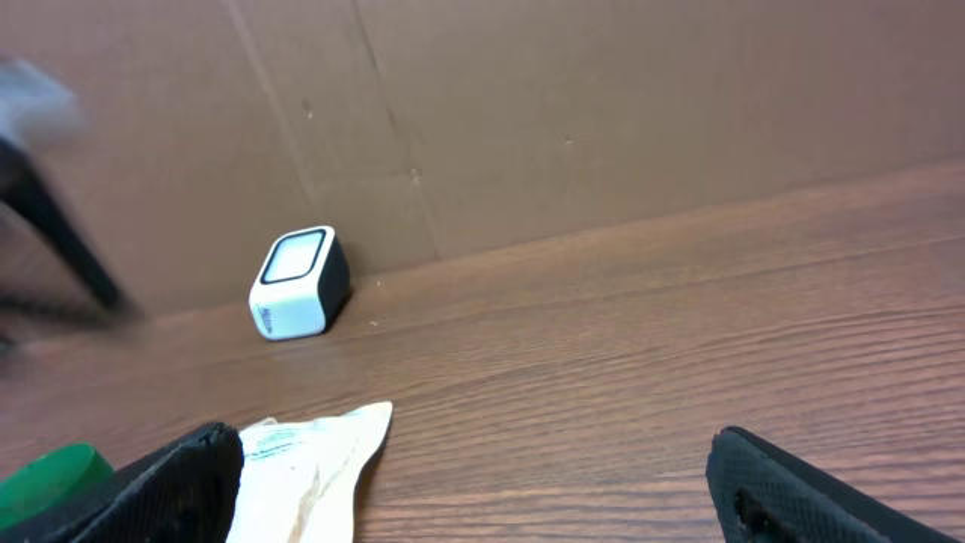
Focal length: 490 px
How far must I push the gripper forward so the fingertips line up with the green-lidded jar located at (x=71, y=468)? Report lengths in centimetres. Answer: ~14.8 cm
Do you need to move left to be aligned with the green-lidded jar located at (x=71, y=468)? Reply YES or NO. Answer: YES
